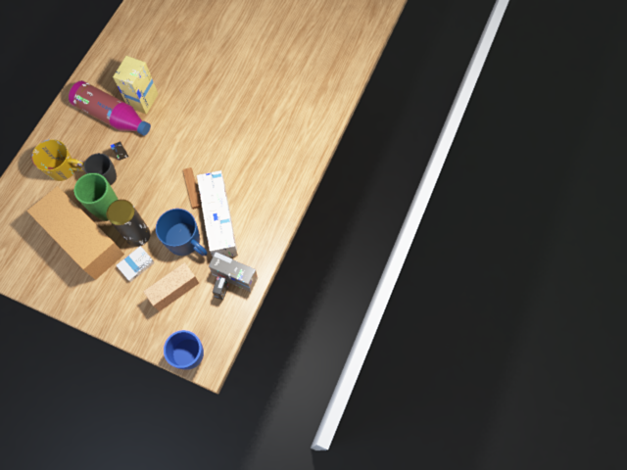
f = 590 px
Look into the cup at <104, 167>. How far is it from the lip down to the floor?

2.2 inches.

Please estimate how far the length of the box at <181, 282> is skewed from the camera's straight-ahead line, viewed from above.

50°.

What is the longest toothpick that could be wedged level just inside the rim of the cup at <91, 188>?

2.4 inches.

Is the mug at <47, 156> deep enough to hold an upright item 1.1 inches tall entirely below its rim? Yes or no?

Yes.

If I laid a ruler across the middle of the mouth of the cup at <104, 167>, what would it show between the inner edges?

2.1 inches.

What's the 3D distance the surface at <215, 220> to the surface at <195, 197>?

4.1 inches.

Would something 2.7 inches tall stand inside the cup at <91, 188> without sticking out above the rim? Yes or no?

Yes.

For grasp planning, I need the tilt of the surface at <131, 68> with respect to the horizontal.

0°.

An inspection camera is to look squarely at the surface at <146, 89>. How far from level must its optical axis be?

0°.

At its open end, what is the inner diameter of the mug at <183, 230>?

3.0 inches.

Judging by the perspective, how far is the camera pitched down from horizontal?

70°.

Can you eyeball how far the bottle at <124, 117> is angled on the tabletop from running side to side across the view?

30°.

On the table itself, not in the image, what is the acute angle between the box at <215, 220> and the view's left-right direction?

78°.

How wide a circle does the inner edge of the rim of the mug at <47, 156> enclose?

2.8 inches.

